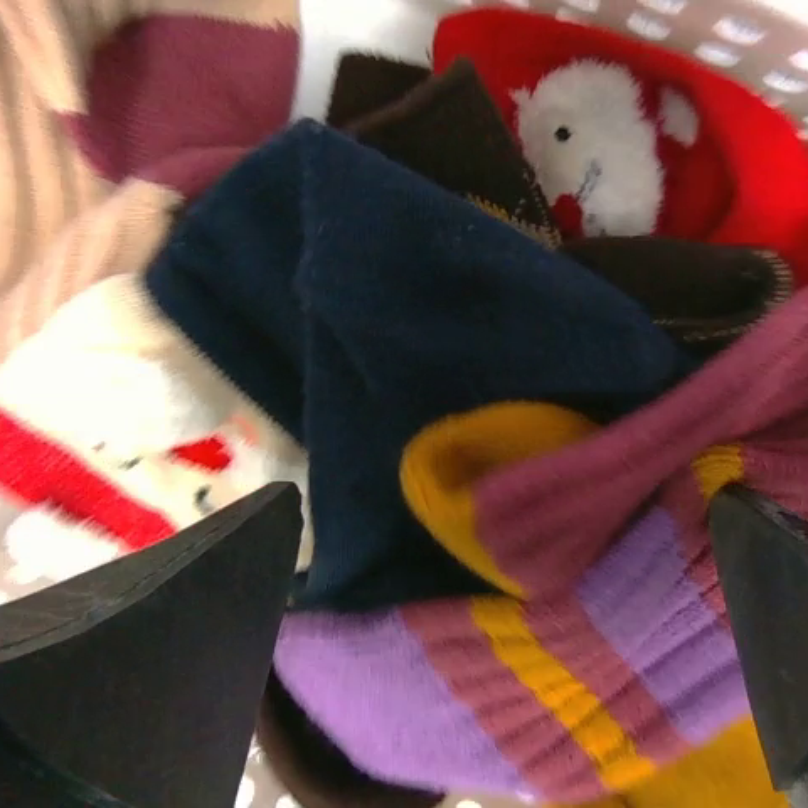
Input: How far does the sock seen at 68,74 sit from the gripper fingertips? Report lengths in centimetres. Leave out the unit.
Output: 12.3
